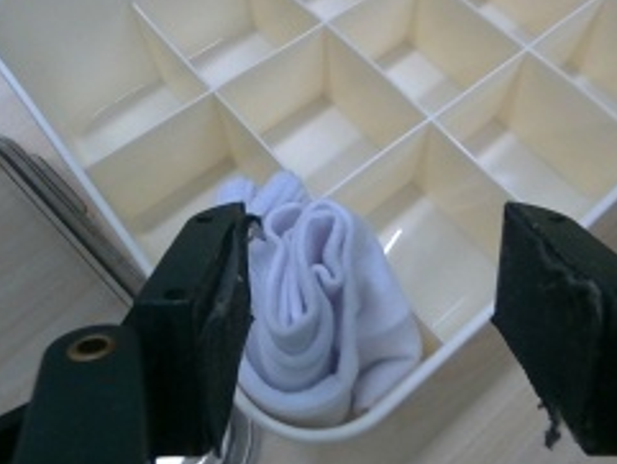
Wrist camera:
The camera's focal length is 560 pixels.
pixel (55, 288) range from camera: 23.5 cm
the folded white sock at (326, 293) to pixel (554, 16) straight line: 19.5 cm
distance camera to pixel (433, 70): 27.4 cm
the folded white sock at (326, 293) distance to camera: 16.5 cm
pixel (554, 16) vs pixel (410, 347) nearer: Pixel (410, 347)
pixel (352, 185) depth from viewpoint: 20.5 cm
